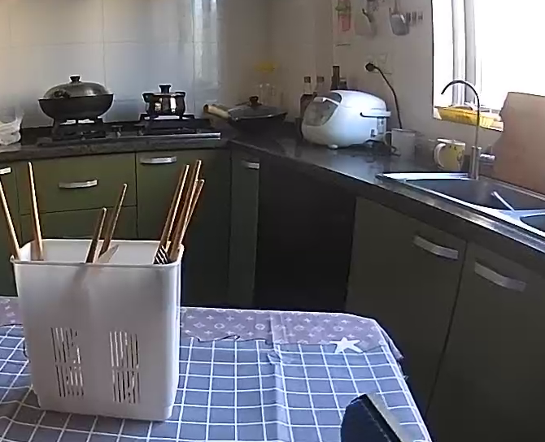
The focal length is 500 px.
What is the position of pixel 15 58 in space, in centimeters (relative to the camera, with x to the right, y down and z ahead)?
(-115.6, -80.4, 205.4)

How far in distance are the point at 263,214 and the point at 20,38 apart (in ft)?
4.66

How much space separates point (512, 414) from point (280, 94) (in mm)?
1974

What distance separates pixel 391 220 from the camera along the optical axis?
3.807ft

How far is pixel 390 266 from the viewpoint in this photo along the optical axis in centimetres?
118.2

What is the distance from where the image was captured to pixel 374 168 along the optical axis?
1462 millimetres

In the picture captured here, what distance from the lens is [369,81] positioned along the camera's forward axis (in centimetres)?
203.8

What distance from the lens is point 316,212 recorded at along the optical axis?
1488 mm

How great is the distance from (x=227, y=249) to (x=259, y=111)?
62.9cm

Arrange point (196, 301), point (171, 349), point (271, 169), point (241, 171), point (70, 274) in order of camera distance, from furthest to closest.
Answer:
point (196, 301)
point (241, 171)
point (271, 169)
point (171, 349)
point (70, 274)

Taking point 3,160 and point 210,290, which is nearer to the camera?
point 3,160

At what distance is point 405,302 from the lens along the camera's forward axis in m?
1.13

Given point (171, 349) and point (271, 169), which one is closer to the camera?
point (171, 349)

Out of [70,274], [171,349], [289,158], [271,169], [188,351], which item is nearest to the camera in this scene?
[70,274]

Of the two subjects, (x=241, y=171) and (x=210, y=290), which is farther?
(x=210, y=290)

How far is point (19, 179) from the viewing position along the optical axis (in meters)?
1.72

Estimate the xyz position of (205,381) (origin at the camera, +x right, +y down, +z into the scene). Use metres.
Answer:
(-0.066, 0.167, 0.503)

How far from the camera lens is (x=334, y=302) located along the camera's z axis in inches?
56.25

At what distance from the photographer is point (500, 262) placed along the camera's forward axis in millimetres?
857

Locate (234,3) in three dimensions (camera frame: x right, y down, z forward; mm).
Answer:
(-142, -1142, 2472)

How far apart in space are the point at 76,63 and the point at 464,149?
5.740 feet

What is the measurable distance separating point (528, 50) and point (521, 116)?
26.0cm

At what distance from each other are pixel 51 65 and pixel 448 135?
1763 mm
